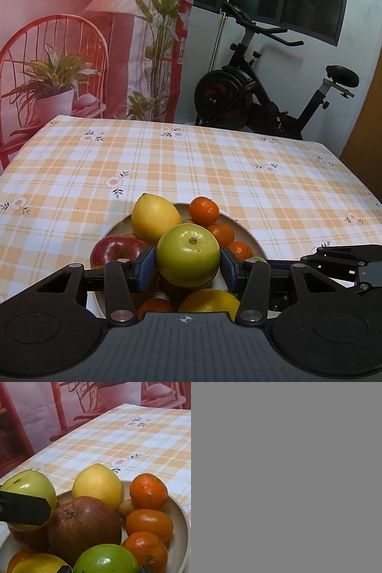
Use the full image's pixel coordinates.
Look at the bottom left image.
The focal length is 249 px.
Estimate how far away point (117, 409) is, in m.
0.651
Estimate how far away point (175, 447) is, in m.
0.383
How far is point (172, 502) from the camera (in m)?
0.234
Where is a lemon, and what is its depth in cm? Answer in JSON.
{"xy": [97, 484], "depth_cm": 24.8}
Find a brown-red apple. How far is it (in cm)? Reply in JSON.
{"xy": [84, 534], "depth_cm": 19.6}
